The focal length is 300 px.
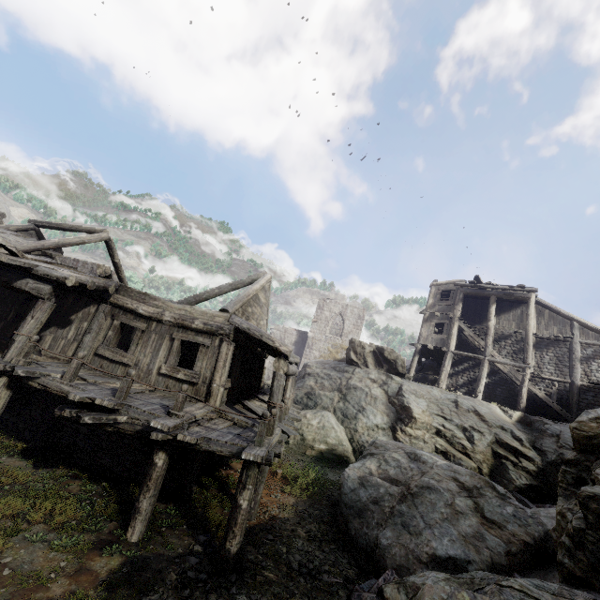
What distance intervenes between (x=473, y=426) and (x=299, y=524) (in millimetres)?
11473

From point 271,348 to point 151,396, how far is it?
3873 mm

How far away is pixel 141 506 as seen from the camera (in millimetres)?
6836

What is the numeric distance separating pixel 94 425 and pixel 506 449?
18109mm

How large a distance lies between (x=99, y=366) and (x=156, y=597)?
6998 millimetres

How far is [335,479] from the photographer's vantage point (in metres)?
13.6

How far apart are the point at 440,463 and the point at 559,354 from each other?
59.0 ft

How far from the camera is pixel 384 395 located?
60.1 ft

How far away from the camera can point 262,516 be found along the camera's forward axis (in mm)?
8953

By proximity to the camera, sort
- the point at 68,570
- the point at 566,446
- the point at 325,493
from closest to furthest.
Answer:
the point at 68,570
the point at 325,493
the point at 566,446

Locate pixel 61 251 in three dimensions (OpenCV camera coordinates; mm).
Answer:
(-11153, -2257, 14023)

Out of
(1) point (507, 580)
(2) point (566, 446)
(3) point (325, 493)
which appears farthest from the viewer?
(2) point (566, 446)

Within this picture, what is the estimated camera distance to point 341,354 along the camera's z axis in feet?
115

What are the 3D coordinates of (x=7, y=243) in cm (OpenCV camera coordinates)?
(-785, -152, 804)

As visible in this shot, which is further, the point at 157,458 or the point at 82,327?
the point at 82,327

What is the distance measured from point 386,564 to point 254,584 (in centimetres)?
327

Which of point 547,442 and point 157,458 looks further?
point 547,442

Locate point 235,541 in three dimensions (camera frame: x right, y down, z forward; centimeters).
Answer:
(-138, 521, 647)

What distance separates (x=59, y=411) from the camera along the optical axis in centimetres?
733

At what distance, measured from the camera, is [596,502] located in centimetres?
420

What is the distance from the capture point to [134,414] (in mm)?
7359

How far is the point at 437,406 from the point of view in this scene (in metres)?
17.4

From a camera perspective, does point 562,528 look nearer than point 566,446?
Yes
